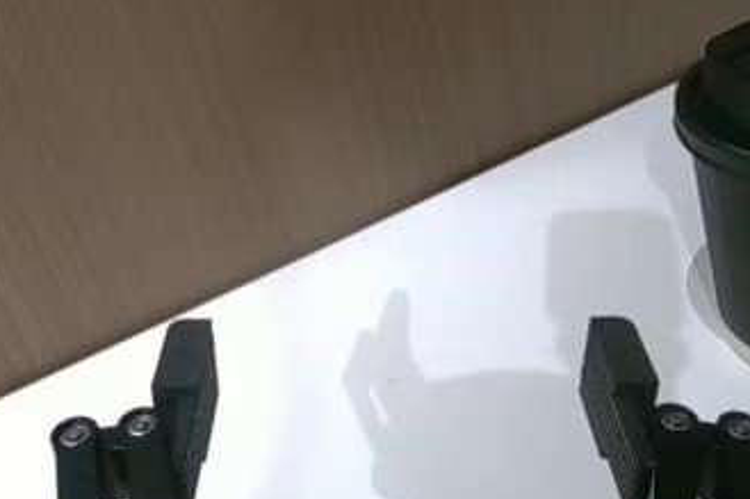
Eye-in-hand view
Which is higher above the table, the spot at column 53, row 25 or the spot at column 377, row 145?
the spot at column 53, row 25
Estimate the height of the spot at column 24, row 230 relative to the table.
0.043 m
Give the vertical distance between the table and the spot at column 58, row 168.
0.064 m
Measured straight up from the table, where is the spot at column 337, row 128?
0.036 m
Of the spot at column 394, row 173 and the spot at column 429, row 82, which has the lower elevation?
the spot at column 394, row 173
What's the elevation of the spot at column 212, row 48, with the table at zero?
0.091 m
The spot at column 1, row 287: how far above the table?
0.022 m
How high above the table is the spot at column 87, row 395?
0.000 m
